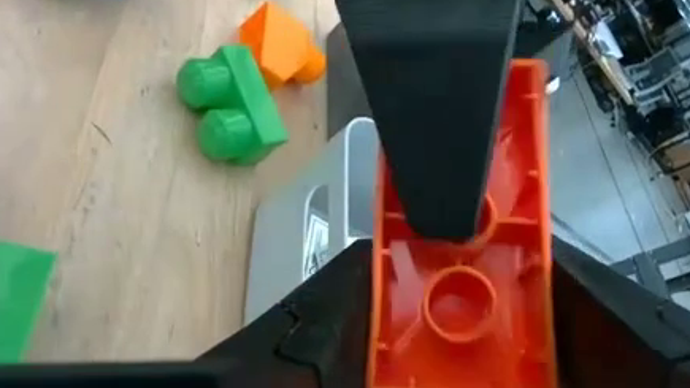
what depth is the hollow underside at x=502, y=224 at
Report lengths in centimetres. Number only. 8.9
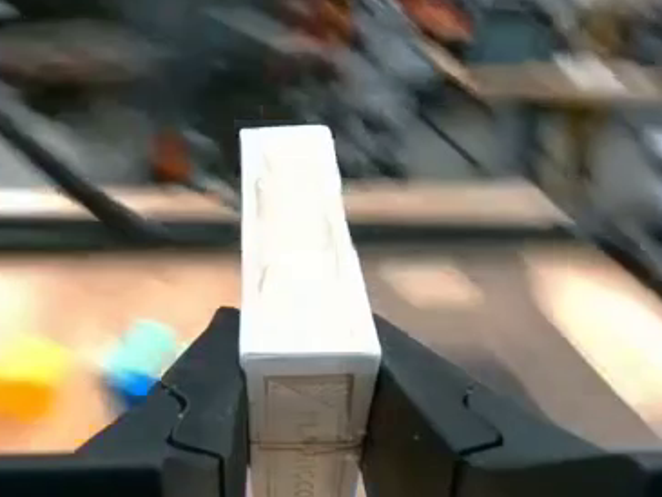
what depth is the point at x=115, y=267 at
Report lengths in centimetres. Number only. 56.2
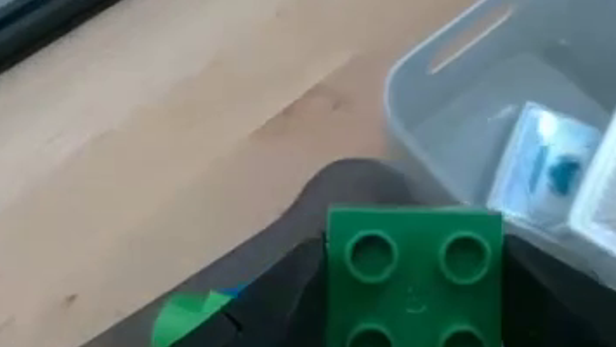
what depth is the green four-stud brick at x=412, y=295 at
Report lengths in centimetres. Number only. 9.8
